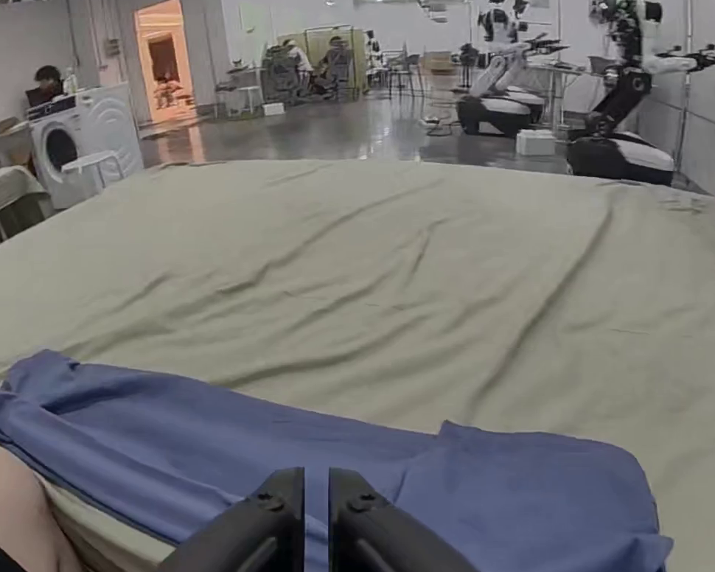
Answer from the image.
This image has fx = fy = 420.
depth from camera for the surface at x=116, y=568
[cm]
It's roughly 25.9 cm from the lens.
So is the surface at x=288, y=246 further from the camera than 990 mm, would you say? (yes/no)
No
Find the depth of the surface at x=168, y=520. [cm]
Approximately 26.0 cm.
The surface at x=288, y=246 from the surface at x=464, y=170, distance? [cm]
roughly 61.0 cm
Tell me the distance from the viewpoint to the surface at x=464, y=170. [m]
1.079 m.
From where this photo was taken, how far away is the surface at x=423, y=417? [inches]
Roughly 14.4 in from the viewpoint.
